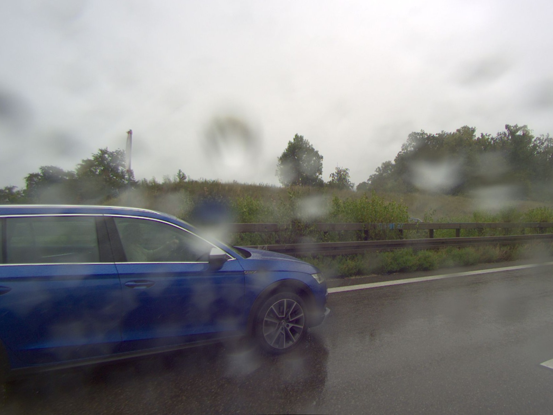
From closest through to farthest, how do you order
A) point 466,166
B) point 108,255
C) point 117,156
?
point 108,255 → point 117,156 → point 466,166

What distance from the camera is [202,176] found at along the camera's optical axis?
131ft

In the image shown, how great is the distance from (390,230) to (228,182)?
3266 centimetres

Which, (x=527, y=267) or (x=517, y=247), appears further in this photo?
(x=517, y=247)

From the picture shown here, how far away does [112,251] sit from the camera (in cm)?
375

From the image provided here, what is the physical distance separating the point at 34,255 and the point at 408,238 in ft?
27.9

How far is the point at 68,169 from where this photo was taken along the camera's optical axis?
187 feet

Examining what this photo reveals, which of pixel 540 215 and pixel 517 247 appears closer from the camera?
pixel 517 247

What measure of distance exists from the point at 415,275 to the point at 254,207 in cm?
446

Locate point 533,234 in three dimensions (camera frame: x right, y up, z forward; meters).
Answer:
(9.69, -0.98, 12.32)

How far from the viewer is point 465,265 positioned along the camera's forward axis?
31.4 feet

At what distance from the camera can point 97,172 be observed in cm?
6563

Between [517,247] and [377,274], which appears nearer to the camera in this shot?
[377,274]

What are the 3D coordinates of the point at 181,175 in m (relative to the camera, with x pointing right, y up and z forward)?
(-10.98, 3.57, 40.13)

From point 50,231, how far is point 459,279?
9.71 metres

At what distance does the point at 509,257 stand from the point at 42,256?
40.9ft

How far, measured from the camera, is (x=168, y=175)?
37.5 metres

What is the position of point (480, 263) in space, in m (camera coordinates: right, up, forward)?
(5.98, -1.56, 9.64)

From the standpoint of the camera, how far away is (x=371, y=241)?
28.4 ft

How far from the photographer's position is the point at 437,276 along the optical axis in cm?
772

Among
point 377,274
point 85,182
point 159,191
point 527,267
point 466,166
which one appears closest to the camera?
point 377,274

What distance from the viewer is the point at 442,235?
389 inches

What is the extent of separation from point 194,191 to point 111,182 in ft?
119
